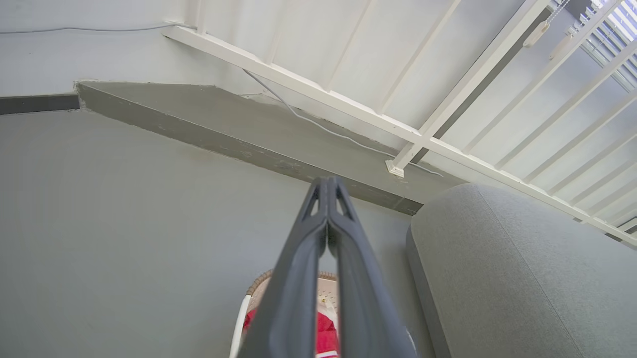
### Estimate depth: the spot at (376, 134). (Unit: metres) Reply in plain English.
From the lens, the spot at (376, 134) is about 1.092 m away.

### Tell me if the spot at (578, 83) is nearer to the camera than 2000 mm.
yep

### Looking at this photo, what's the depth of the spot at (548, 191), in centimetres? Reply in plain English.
From where the picture was taken, the spot at (548, 191) is about 107.0 cm away.

